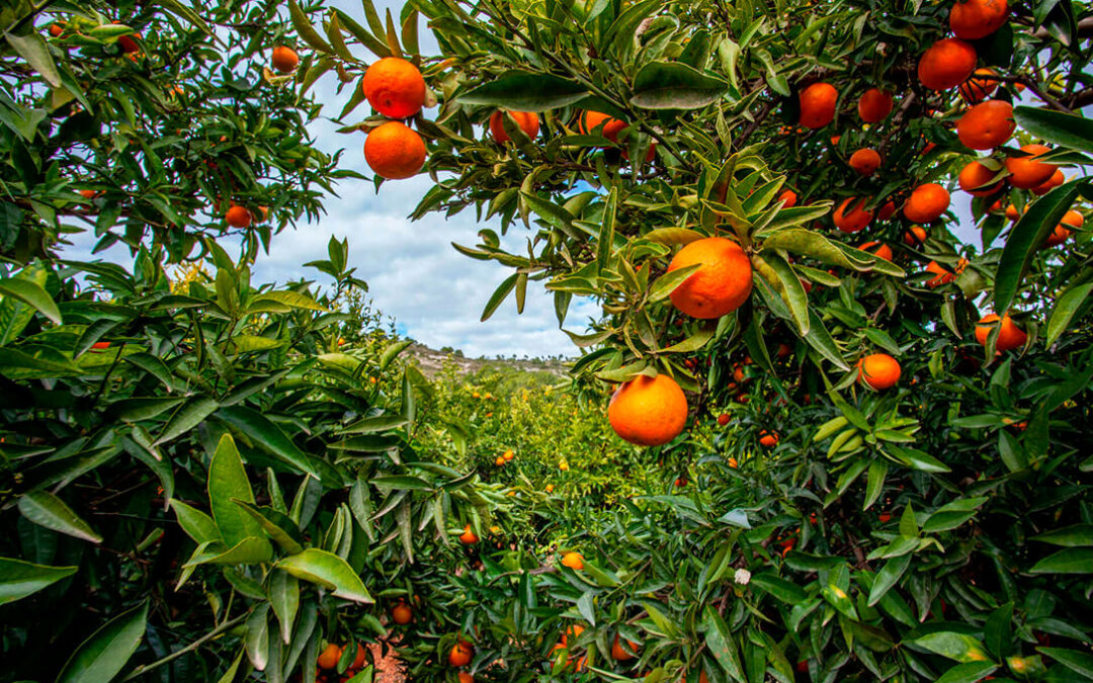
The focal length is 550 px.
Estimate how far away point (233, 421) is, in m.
0.438
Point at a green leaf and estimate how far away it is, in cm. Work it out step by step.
Position in the image: (526, 92)
Edges: (455, 96), (587, 90)
Size in pixels = √((587 - 455)² + (96 - 90)²) = 132 px
Real size ≈ 10.2 cm
Depth = focal length × real size / size in pixels = 550 × 10.2 / 132 = 42.5 cm
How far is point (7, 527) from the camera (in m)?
0.411
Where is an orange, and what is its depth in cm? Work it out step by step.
Position in the image: (711, 277)
Edges: (688, 315), (734, 242)
Size in pixels = √((734 - 688)² + (315 - 242)²) = 86 px
Real size ≈ 6.6 cm
Depth = focal length × real size / size in pixels = 550 × 6.6 / 86 = 42.2 cm
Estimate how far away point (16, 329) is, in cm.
41.0
